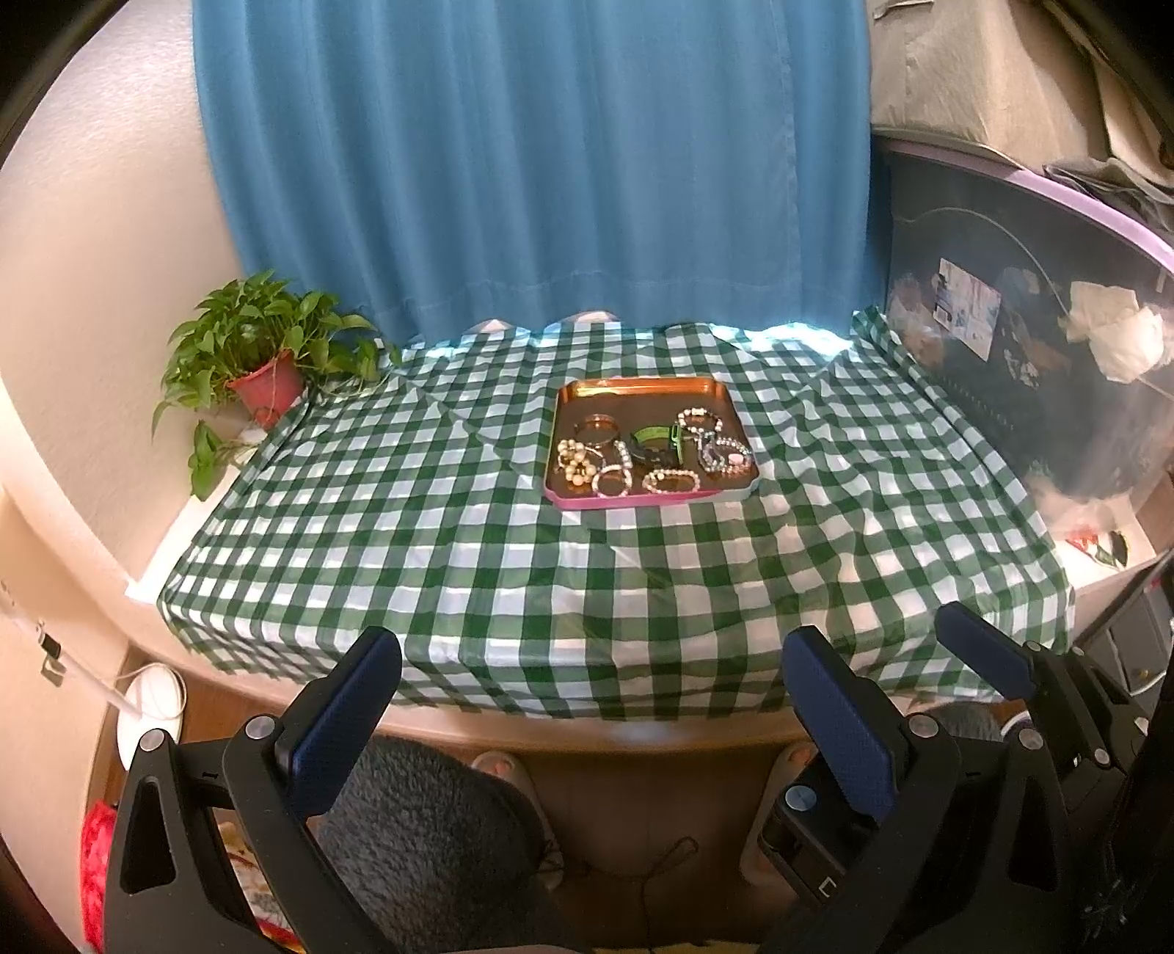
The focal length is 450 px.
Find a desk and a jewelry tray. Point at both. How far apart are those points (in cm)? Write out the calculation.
Desk: at (441, 558), depth ≈ 47.1 cm
Jewelry tray: at (566, 501), depth ≈ 50.0 cm
Difference across the image ≈ 14.9 cm
Depth difference = 50.0 - 47.1 = 2.9 cm
Total distance = √(difference across the image² + depth difference²) = √(14.9² + 2.9²) = 15.2 cm
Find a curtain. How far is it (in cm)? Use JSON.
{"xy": [529, 162], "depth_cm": 59.9}
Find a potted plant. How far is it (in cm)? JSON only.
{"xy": [265, 368], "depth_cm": 60.9}
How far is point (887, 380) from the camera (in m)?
0.647
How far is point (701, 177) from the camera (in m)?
0.576
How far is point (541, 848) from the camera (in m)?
0.503
